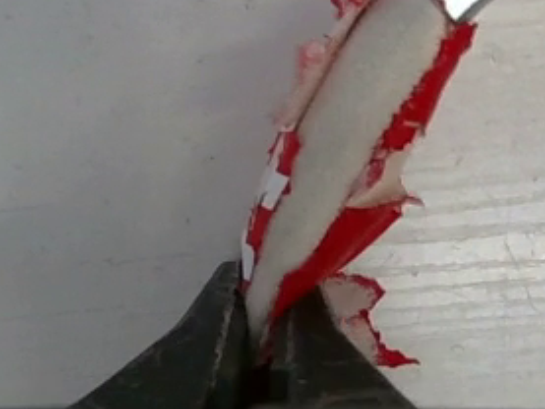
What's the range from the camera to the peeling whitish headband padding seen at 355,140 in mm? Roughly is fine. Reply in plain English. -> The distance from the camera to the peeling whitish headband padding seen at 355,140 is 107 millimeters.
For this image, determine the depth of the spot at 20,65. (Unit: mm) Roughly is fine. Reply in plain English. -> The depth at the spot at 20,65 is 139 millimeters.
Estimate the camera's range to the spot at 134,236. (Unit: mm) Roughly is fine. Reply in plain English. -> The range from the camera to the spot at 134,236 is 148 millimeters.
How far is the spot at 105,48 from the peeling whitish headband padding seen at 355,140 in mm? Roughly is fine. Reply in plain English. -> The distance separating the spot at 105,48 and the peeling whitish headband padding seen at 355,140 is roughly 56 millimeters.
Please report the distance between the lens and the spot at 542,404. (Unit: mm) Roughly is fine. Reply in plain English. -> Looking through the camera, the spot at 542,404 is about 159 millimeters away.
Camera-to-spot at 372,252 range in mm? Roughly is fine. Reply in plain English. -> From where the picture was taken, the spot at 372,252 is about 150 millimeters away.
